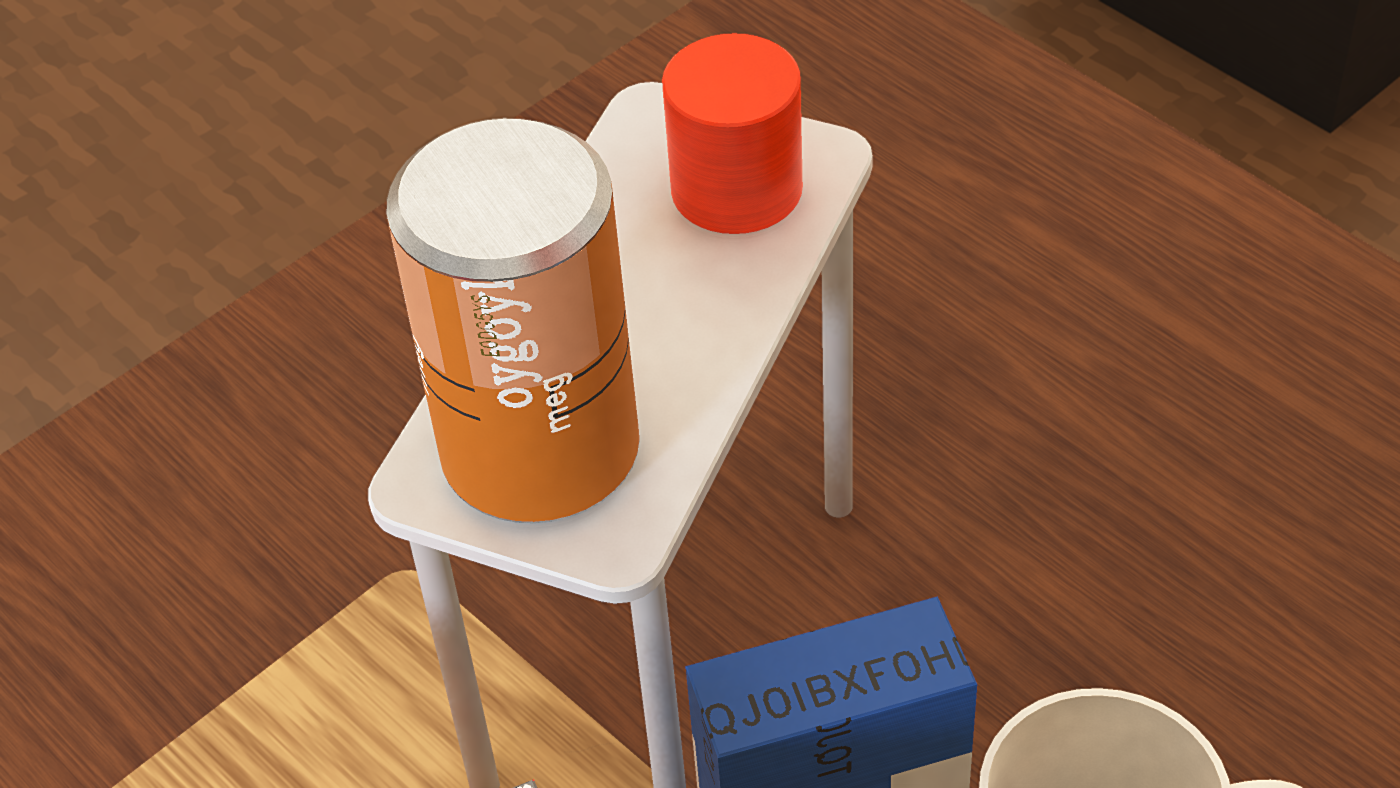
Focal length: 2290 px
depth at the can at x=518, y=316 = 0.659m
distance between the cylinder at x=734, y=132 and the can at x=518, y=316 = 0.152m
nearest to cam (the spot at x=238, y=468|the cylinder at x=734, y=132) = the cylinder at x=734, y=132
